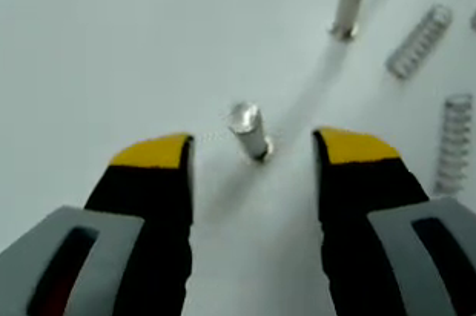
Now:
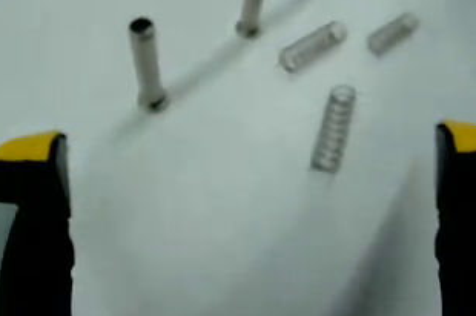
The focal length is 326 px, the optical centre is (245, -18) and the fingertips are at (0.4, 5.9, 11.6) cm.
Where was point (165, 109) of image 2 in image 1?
[273, 158]
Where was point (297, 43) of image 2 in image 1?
[404, 44]
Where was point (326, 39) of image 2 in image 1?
[432, 29]
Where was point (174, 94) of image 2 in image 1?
[280, 137]
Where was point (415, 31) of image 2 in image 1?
out of view
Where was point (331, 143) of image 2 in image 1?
[453, 159]
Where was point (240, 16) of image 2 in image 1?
[334, 19]
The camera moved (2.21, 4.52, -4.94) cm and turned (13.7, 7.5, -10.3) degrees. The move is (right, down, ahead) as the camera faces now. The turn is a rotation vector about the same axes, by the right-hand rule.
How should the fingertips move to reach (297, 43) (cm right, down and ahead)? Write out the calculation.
Same point in image 1: (404, 44)
Lens distortion: large, but it mostly cancels out here
With the camera's turn undone = (404, 44) rotated by (-13.7, -7.5, 10.3) degrees = (344, 150)
Disparity in y = 150 − 43 = 107 px
Pixels from centre = 150 − (-18) = 168 px
Depth = (focal length × move down − pixels from centre × move ahead) / disparity = (326 × 4.52 − 168 × (-4.94)) / 107 = (1473.52 − (-829.92)) / 107 = 2303.44 / 107 = 21.5 cm
Right of the camera = (x − centre x) × depth / focal length = (297 − 245) × 21.5 / 326 = 3.4 cm
Down from the camera = (y − centre y) × depth / focal length = (43 − (-18)) × 21.5 / 326 = 4.0 cm
Offset = (right, down, depth) − fingertips = (3.4, 4.0, 21.5) − (0.4, 5.9, 11.6) = (3.0, -1.9, 9.9) cm
Between the fingers? no
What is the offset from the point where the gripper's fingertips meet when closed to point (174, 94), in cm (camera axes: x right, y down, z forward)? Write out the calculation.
Same point in image 1: (280, 137)
Lens distortion: large, but it mostly cancels out here
With the camera's turn undone = (280, 137) rotated by (-13.7, -7.5, 10.3) degrees = (199, 247)
Disparity in y = 247 − 94 = 153 px
Pixels from centre = 247 − (-18) = 265 px
Depth = (focal length × move down − pixels from centre × move ahead) / disparity = (326 × 4.52 − 265 × (-4.94)) / 153 = (1473.52 − (-1309.1)) / 153 = 2782.62 / 153 = 18.2 cm
Right of the camera ≈ -4.2 cm
Down from the camera ≈ 6.6 cm
Offset = (right, down, depth) − fingertips = (-4.2, 6.6, 18.2) − (0.4, 5.9, 11.6) = (-4.6, 0.7, 6.6) cm
Between the fingers? no
